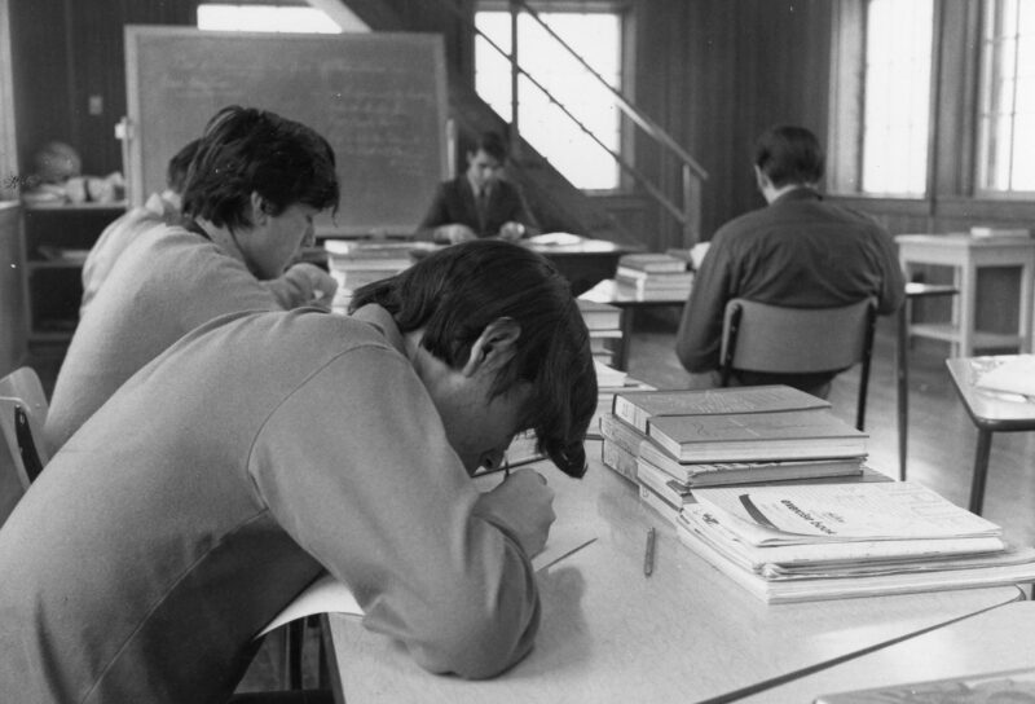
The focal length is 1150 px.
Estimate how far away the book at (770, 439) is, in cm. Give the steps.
Edge pixels: (652, 441), (863, 432)
Actual size parallel to the image plane ≈ 24.4 cm
Size in the image = √((863 - 652)² + (441 - 432)²) = 211 px
Distance = focal length × actual size / size in the image = 1150 × 24.4 / 211 = 133.0 cm
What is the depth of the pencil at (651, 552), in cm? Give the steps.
Edge pixels: (652, 526), (648, 578)
Actual size parallel to the image plane ≈ 5.0 cm
Size in the image = √((652 - 648)² + (578 - 526)²) = 52 px
Distance = focal length × actual size / size in the image = 1150 × 5.0 / 52 = 110.6 cm
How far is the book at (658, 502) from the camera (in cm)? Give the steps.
Edge pixels: (635, 485), (679, 516)
Actual size parallel to the image plane ≈ 6.0 cm
Size in the image = √((679 - 635)² + (516 - 485)²) = 54 px
Distance = focal length × actual size / size in the image = 1150 × 6.0 / 54 = 127.8 cm
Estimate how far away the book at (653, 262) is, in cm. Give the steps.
Edge pixels: (618, 263), (687, 263)
Actual size parallel to the image plane ≈ 21.9 cm
Size in the image = 687 - 618 = 69 px
Distance = focal length × actual size / size in the image = 1150 × 21.9 / 69 = 365.0 cm
